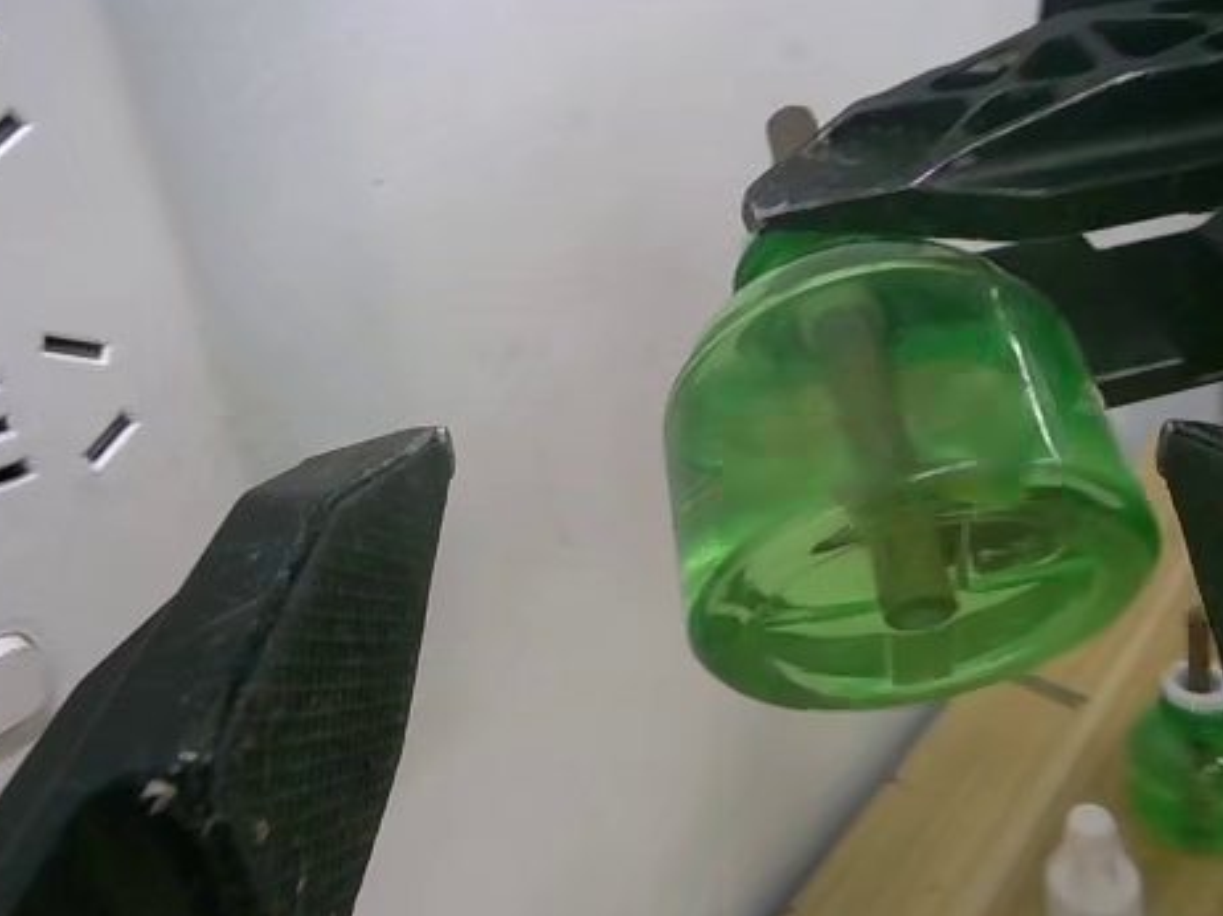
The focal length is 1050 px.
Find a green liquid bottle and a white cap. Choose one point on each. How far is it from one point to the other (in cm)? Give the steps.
Green liquid bottle: pixel (896, 480), depth ≈ 9.5 cm
White cap: pixel (1097, 893), depth ≈ 29.2 cm
Gap in the image plane ≈ 16.6 cm
Depth gap = 29.2 − 9.5 = 19.7 cm
Distance = √(gap in the image plane² + depth gap²) = √(16.6² + 19.7²) = 25.8 cm
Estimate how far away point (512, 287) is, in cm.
22.7
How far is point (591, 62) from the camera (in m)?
0.235
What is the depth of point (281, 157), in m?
0.182
